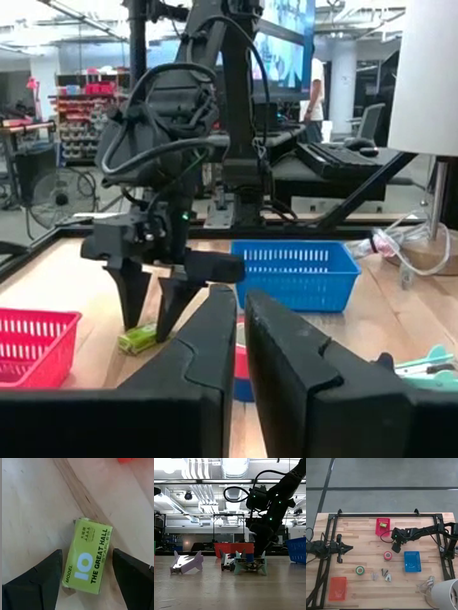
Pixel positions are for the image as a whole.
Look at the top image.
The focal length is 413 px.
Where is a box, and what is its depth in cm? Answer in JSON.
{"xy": [136, 337], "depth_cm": 43.9}
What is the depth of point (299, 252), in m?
0.613
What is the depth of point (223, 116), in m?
0.685
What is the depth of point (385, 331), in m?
0.468
